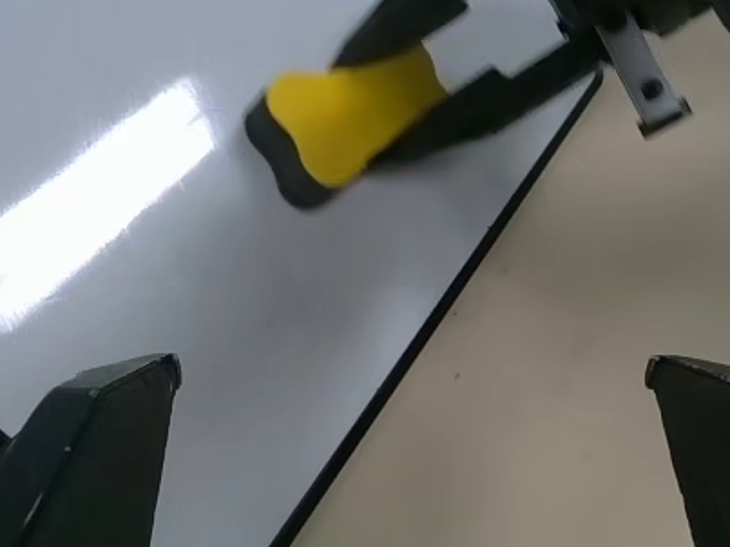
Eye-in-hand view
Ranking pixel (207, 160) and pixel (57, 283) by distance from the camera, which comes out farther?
pixel (207, 160)

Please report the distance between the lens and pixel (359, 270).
roughly 9.2 inches

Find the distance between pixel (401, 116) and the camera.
roughly 9.0 inches

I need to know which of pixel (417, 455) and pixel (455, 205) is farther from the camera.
pixel (455, 205)

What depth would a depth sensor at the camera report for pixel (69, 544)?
roughly 2.5 inches

